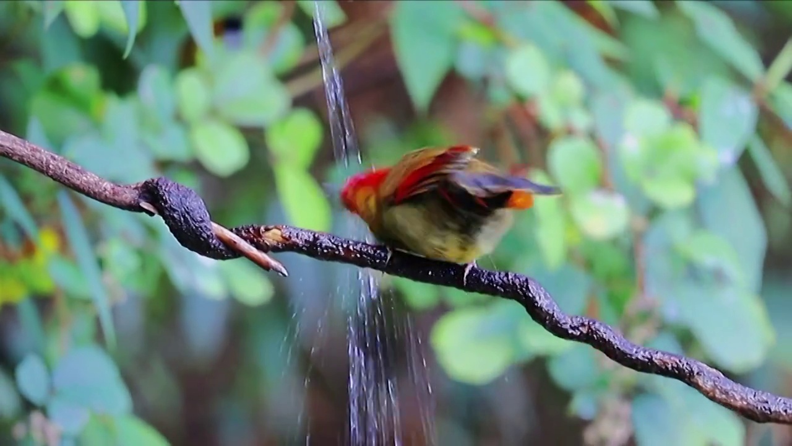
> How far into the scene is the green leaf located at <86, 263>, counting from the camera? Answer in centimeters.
71.4 cm
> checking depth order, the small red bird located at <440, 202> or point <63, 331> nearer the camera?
the small red bird located at <440, 202>
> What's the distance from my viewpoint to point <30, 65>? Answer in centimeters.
73.5 cm
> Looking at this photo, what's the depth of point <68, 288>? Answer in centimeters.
73.4 cm
